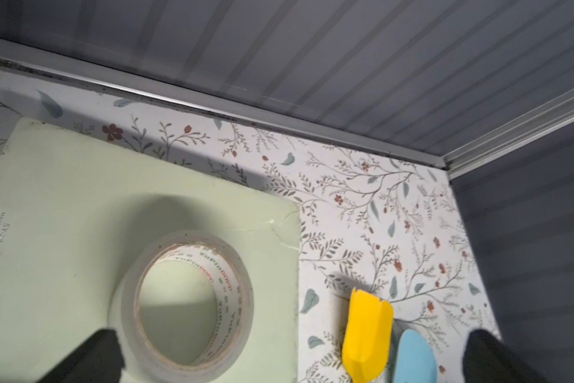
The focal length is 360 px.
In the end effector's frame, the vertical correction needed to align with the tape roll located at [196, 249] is 112 millimetres down.
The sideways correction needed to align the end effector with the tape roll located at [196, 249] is 75 millimetres left.
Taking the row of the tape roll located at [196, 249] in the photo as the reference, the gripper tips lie below it.
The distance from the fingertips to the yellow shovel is 376 millimetres.
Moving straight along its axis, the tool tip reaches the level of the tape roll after 157 millimetres.
